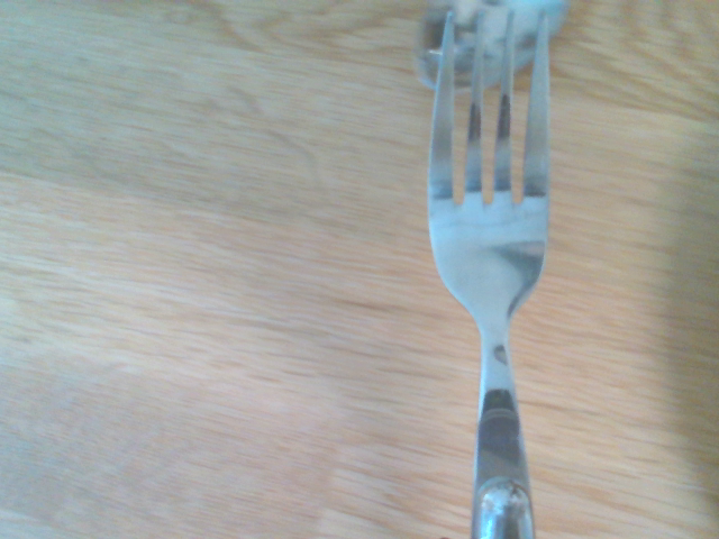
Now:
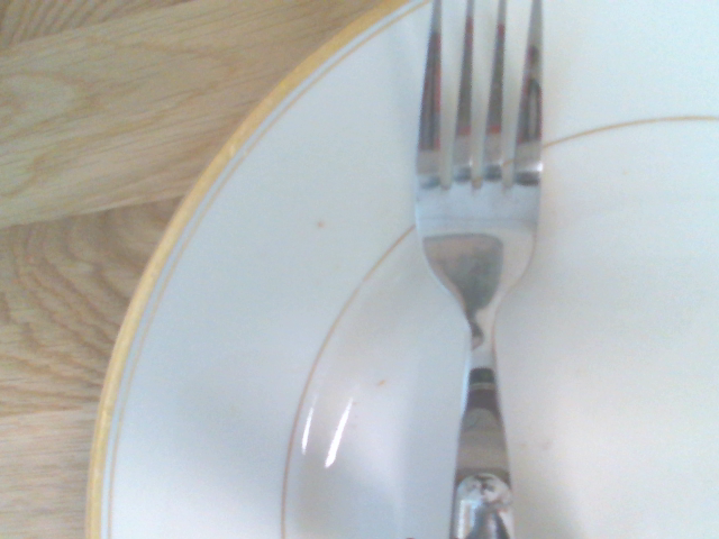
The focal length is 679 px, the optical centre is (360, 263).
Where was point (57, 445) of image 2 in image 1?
[660, 149]
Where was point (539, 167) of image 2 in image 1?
moved
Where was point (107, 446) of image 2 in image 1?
out of view
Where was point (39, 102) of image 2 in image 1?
out of view
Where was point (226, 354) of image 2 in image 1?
out of view
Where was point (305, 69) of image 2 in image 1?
out of view
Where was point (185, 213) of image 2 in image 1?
out of view
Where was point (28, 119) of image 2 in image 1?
out of view
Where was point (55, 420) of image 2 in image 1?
[664, 127]
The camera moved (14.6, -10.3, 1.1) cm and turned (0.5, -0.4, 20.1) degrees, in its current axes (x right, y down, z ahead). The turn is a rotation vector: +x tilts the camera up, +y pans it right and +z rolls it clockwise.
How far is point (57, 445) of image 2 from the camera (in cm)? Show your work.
Same point in image 1: (660, 149)
Lens distortion: small
Corrected for the turn = (660, 149) rotated by (-0.5, 0.4, -20.1) degrees = (608, 58)
Shift in x = 608 - 57 = 551 px
Pixels from centre = 608 - 360 = 248 px
Depth = (focal length × move right - pixels from centre × move ahead) / shift = (679 × 14.6 - 248 × 1.1) / 551 = (9913.4 - 272.8) / 551 = 9640.6 / 551 = 17.5 cm
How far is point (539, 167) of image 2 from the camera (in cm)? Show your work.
Same point in image 1: it moved, so can't triangulate
Depth by eye ≈ 14.1 cm
